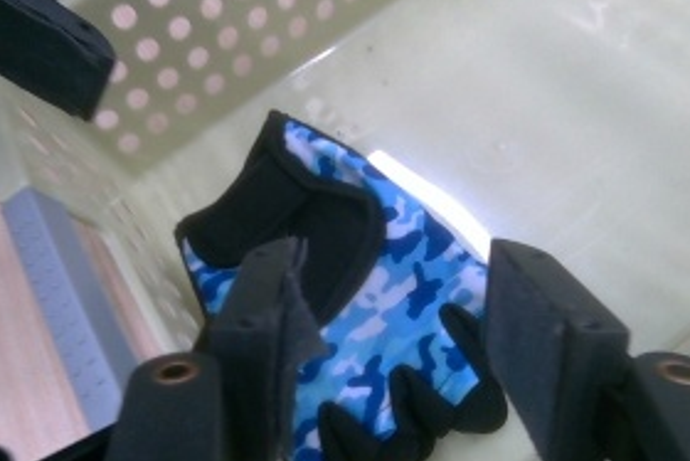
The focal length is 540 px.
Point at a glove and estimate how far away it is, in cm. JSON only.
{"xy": [400, 385], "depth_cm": 16.6}
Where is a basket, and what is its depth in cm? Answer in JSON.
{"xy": [614, 92], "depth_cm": 21.4}
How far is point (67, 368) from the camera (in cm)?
12.5
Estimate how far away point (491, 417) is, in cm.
16.1
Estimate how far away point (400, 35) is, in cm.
24.9
